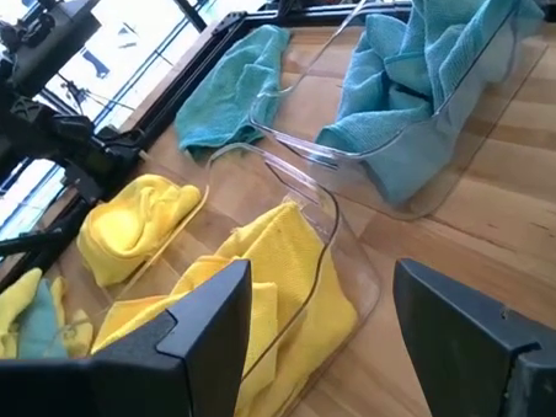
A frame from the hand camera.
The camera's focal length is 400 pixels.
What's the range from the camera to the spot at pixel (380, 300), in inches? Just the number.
12.3
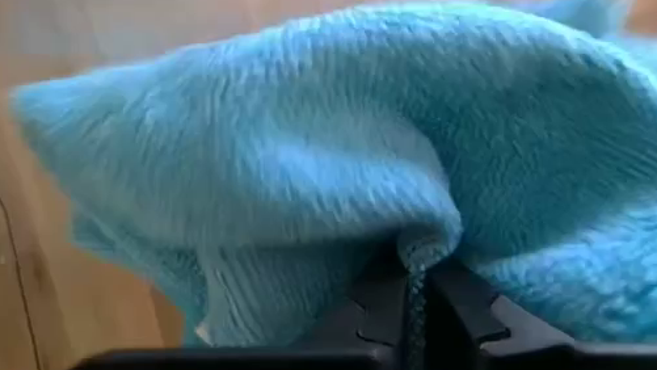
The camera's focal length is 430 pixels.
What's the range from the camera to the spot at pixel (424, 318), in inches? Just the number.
3.4
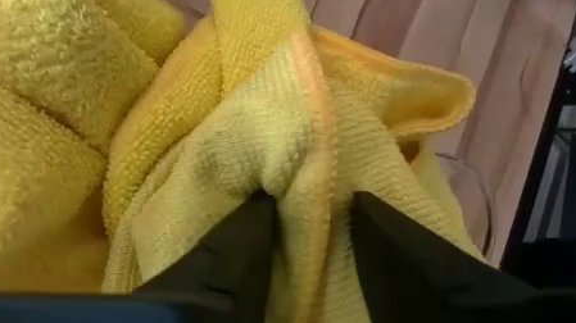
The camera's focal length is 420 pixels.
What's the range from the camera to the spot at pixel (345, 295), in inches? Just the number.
4.0
